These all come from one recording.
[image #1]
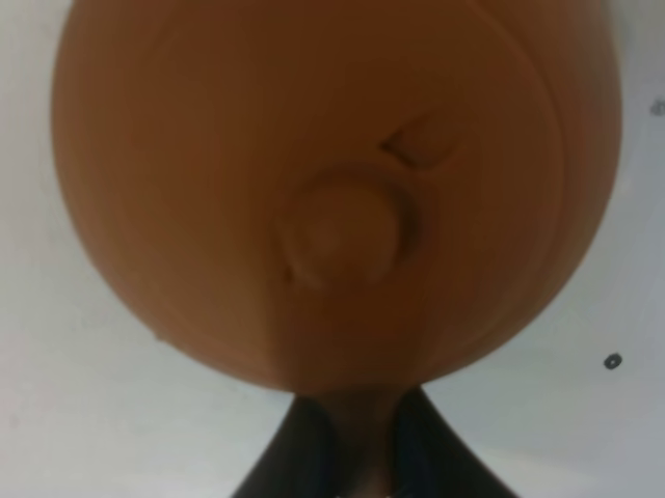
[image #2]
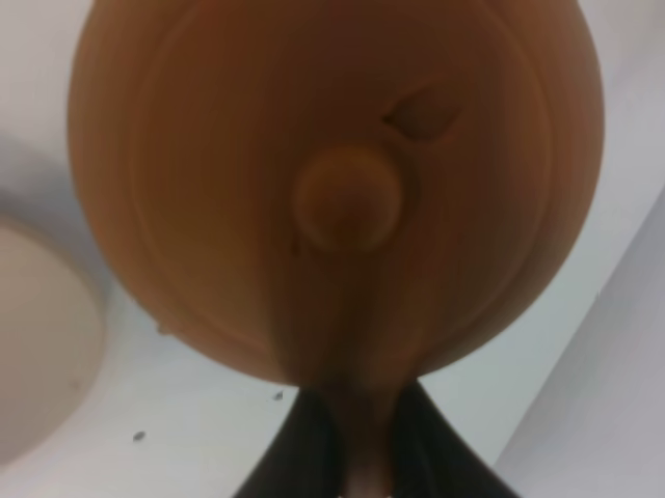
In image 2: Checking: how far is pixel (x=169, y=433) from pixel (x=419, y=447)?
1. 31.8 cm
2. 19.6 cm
2

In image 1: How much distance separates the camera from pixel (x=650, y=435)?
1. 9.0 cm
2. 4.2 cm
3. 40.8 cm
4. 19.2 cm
4

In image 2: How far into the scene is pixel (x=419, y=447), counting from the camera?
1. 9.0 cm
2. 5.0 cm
1

